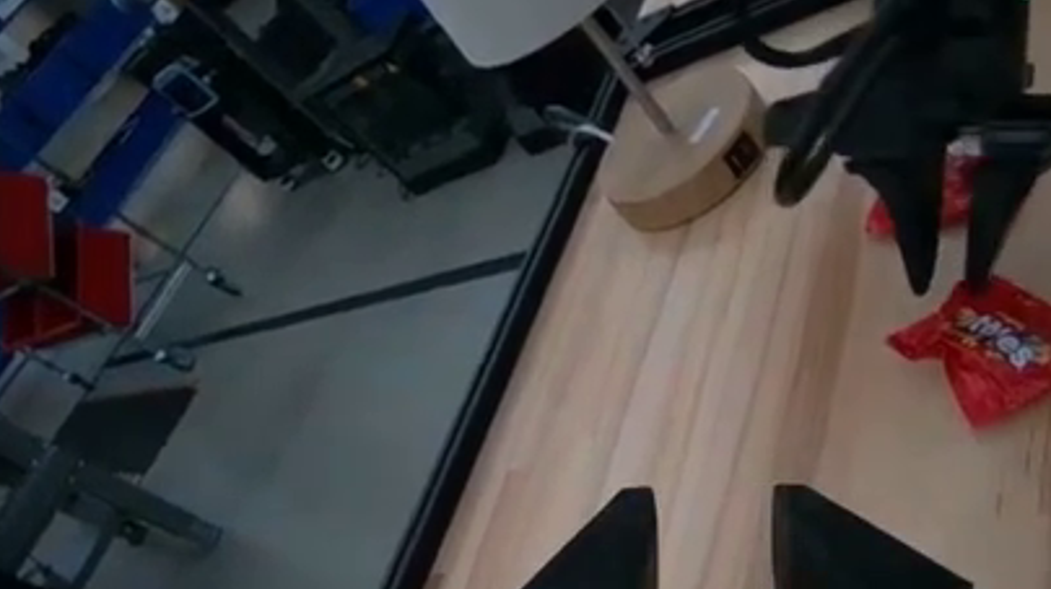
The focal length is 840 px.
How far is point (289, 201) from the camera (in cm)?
422.6
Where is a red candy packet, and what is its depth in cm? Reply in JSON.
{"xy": [1015, 348], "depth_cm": 39.5}
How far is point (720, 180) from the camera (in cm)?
60.3
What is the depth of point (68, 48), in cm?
423.2
